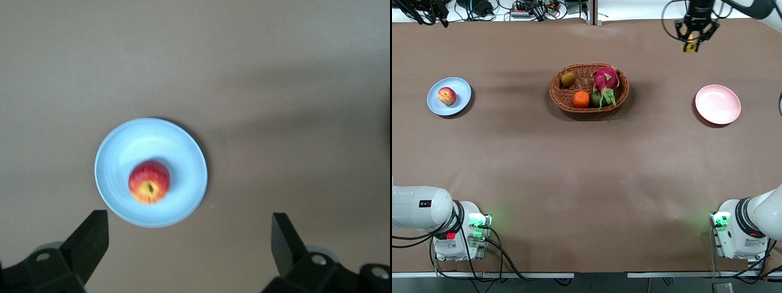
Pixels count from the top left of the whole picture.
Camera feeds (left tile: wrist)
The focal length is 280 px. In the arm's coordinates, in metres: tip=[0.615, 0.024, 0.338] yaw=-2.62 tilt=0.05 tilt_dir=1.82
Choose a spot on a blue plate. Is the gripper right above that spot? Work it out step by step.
Blue plate: pixel (183, 155)
Going straight down, the gripper lands at: (204, 133)
Gap right in the image ≈ -0.038 m
Gap up in the image ≈ -0.040 m
Image right, in the arm's axes = (cos(yaw), sin(yaw)) = (cos(-2.62), sin(-2.62)) = (-0.867, -0.498)
Image up, in the arm's axes = (-sin(yaw), cos(yaw)) = (0.498, -0.867)
Move = gap right * image right + gap up * image up = -0.038 * (-0.867, -0.498) + (-0.040) * (0.498, -0.867) = (0.013, 0.054) m
New position = tip + move = (0.615, 0.024) + (0.013, 0.054) = (0.628, 0.078) m
Distance to move = sqrt(0.013^2 + 0.054^2) = 0.056 m
Lined up (within 0.02 m)? 0.056 >= 0.02, so no
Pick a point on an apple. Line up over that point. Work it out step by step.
Apple: pixel (149, 181)
Going straight down, the gripper lands at: (204, 133)
Gap right in the image ≈ -0.089 m
Gap up in the image ≈ -0.069 m
Image right, in the arm's axes = (cos(yaw), sin(yaw)) = (cos(-2.62), sin(-2.62)) = (-0.867, -0.498)
Image up, in the arm's axes = (-sin(yaw), cos(yaw)) = (0.498, -0.867)
Move = gap right * image right + gap up * image up = -0.089 * (-0.867, -0.498) + (-0.069) * (0.498, -0.867) = (0.043, 0.104) m
New position = tip + move = (0.615, 0.024) + (0.043, 0.104) = (0.658, 0.128) m
Distance to move = sqrt(0.043^2 + 0.104^2) = 0.113 m
Lined up before the move (within 0.02 m)? 0.113 >= 0.02, so no
